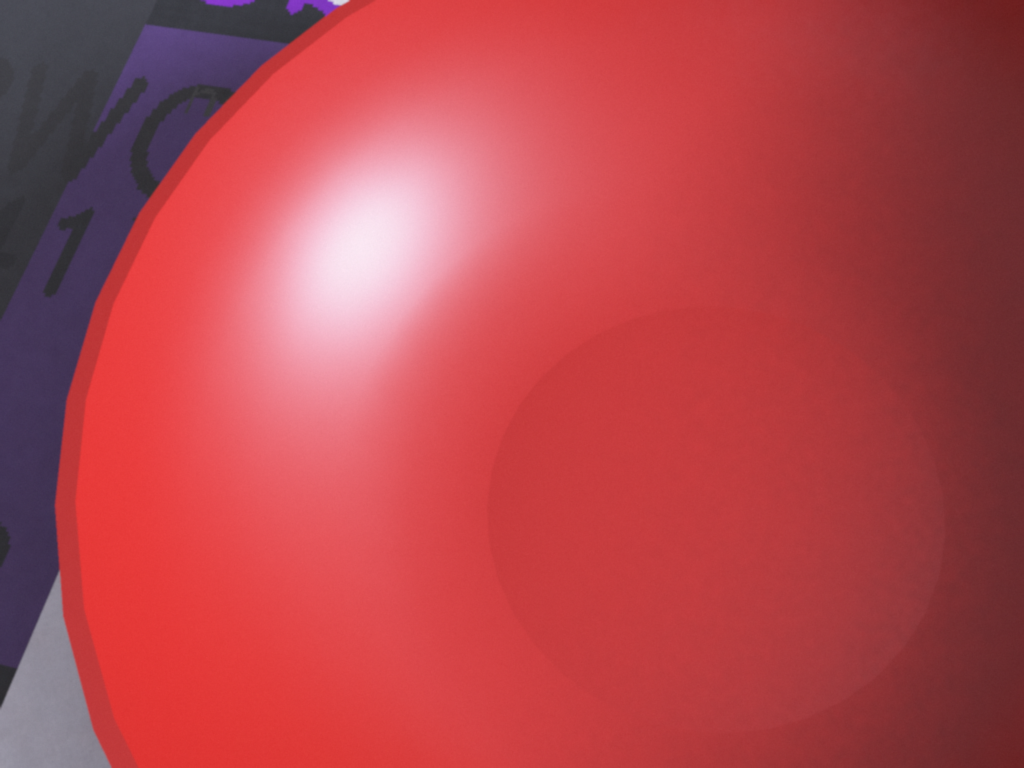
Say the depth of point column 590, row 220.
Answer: 23.9cm
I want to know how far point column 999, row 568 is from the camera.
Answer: 20.5cm
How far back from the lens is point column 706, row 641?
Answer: 20.6cm
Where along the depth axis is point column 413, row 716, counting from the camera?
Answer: 19.9cm
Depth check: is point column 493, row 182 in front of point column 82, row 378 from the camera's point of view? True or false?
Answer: false
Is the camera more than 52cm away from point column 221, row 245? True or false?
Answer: false
